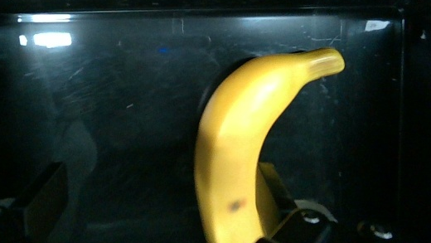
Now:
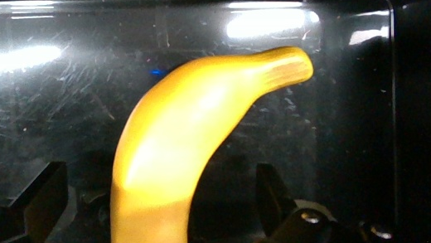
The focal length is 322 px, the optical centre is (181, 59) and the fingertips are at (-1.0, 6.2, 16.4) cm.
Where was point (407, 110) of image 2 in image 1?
[412, 102]
